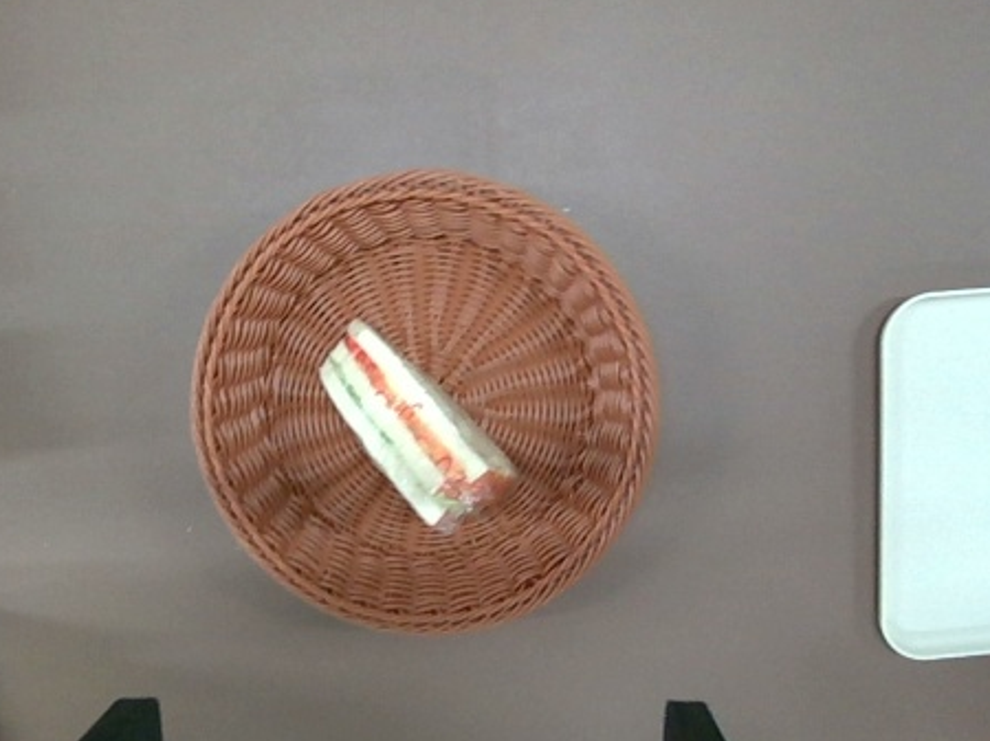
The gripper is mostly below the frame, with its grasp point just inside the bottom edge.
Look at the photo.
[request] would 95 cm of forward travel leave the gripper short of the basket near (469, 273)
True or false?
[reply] false
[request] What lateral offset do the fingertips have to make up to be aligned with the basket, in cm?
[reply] right by 0.5
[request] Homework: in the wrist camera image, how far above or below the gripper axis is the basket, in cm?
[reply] up by 9.4
